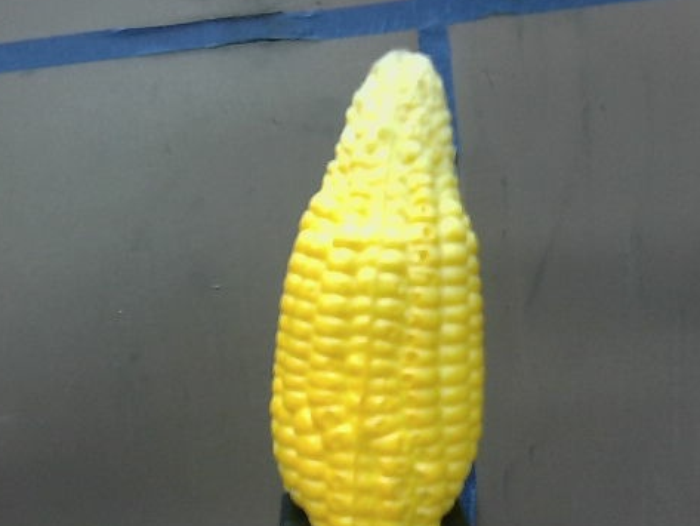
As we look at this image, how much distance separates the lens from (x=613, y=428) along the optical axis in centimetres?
25.8

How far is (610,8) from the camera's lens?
23.7 cm

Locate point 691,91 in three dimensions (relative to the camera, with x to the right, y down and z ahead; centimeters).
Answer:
(11.6, -5.8, 24.0)

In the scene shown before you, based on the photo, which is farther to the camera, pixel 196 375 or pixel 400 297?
pixel 196 375

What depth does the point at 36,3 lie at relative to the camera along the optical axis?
0.789 feet

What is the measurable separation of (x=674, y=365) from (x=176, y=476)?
192mm

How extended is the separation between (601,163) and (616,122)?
15 mm

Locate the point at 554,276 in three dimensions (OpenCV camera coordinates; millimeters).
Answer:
(73, 5, 250)

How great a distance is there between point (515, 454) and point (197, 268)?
0.139 metres

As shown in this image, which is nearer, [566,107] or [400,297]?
[400,297]

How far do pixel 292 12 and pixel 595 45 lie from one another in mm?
104

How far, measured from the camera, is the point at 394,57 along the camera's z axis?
0.142 m

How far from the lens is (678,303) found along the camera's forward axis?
0.822 ft

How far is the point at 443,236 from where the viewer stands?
133 mm

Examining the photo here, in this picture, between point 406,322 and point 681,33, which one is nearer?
point 406,322

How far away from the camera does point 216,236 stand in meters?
0.251

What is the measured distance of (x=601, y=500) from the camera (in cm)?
26.2

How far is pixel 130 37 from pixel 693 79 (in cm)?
19.5

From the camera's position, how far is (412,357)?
0.131 meters

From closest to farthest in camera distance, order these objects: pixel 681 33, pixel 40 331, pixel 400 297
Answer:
pixel 400 297 → pixel 681 33 → pixel 40 331

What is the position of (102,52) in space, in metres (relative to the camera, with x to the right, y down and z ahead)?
(-0.088, -0.075, 0.243)

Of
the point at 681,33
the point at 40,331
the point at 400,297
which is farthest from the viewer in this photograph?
the point at 40,331

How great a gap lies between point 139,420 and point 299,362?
15.1 centimetres
